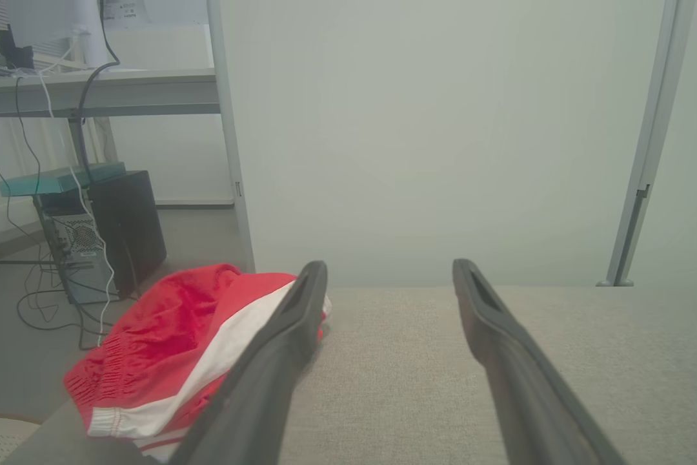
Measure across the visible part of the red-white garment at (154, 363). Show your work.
Physical size ~ 17.3 cm
Endpoints: (102, 436), (226, 264)
Apparent size = sqrt((226 - 102)**2 + (436 - 264)**2) = 212 px
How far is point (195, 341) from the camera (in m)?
0.283
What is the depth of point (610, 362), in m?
0.345
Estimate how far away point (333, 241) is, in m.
0.821
